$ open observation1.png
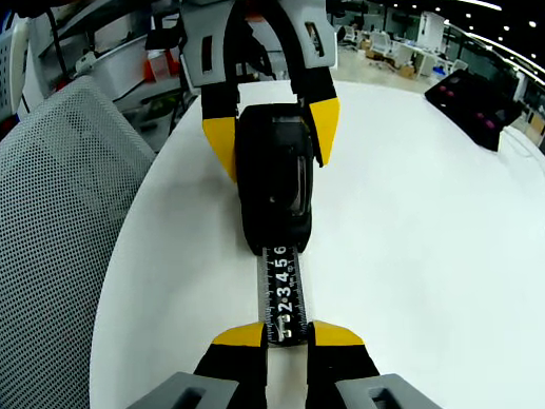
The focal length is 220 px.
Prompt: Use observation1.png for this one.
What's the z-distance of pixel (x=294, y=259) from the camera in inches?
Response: 5.7 in, roughly.

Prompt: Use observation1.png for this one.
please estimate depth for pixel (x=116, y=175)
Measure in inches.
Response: Looks like 8.6 in.

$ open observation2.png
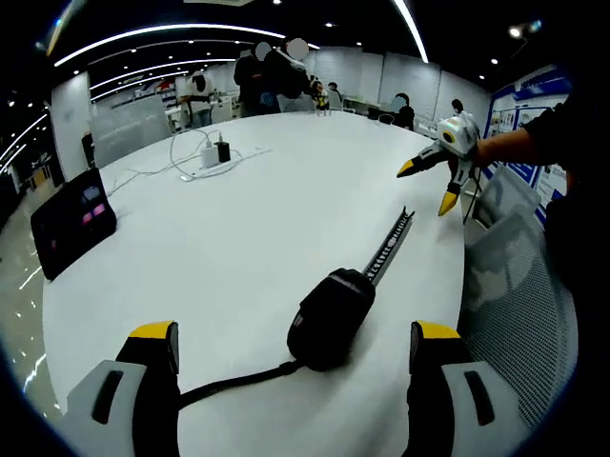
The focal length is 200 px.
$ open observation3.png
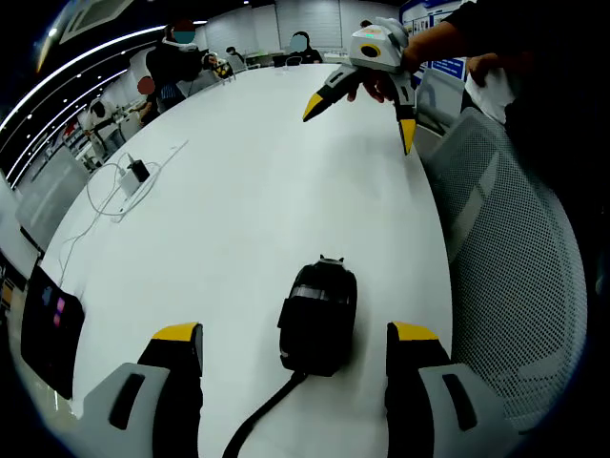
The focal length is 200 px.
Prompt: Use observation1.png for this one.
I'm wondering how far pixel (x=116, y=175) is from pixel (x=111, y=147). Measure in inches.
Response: approx 1.5 in

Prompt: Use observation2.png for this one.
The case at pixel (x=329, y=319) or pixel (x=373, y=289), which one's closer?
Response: Closer: the case at pixel (x=329, y=319)

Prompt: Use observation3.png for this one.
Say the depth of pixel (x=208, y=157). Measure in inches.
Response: Looks like 15.1 in.

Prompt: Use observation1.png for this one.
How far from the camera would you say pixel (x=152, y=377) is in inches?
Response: About 3.7 in.

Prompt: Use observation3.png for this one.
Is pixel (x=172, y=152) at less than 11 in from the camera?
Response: No.

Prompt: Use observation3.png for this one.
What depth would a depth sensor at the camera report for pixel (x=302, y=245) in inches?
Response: I'd say 9.4 in.

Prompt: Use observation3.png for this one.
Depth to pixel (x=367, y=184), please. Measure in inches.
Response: It's 11.5 in away.

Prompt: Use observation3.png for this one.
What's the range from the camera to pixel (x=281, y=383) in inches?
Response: 5.8 in from the camera.

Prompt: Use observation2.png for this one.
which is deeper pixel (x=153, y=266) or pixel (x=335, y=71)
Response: Pixel (x=335, y=71) is more distant.

